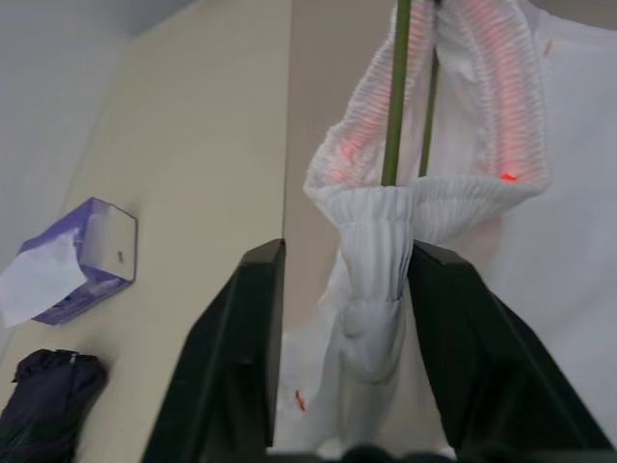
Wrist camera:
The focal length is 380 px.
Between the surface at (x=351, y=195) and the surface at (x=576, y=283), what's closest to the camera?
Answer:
the surface at (x=351, y=195)
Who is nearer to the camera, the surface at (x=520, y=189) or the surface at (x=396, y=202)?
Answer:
the surface at (x=396, y=202)
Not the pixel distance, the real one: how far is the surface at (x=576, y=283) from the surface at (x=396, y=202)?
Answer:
0.160 meters
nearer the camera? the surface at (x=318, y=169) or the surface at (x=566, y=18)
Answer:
the surface at (x=318, y=169)
